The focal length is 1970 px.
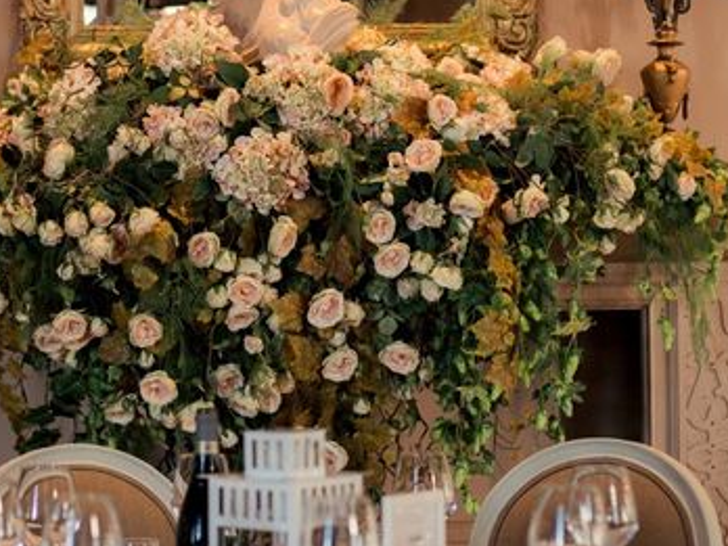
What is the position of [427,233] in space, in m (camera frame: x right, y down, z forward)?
(0.12, -0.08, 3.73)

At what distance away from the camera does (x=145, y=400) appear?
3.81 meters

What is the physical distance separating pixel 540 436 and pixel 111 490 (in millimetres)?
1536

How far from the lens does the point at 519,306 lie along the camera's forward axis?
13.0 feet

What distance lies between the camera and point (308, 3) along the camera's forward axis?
421 centimetres

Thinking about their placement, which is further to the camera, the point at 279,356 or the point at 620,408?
the point at 620,408

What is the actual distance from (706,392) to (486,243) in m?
0.95

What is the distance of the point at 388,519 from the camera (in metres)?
2.17

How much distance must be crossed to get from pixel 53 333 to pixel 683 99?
1.68 m

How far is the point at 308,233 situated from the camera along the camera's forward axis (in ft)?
12.4

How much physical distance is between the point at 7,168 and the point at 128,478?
851 millimetres

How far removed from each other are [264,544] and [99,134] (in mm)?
1435

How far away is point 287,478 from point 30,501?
0.38m

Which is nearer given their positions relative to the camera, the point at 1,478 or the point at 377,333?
the point at 1,478

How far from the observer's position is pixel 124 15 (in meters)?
4.43

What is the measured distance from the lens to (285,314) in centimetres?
372

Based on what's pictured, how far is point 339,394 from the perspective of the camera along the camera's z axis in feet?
12.8

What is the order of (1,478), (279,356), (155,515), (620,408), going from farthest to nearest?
(620,408) → (279,356) → (155,515) → (1,478)

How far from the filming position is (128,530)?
3.15 metres

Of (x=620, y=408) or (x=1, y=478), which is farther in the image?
(x=620, y=408)

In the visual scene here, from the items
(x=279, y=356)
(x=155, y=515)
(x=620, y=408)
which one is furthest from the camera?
(x=620, y=408)

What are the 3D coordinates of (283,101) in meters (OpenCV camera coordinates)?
(-0.15, -0.32, 3.64)

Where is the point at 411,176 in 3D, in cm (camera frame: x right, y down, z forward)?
(9, -18, 371)
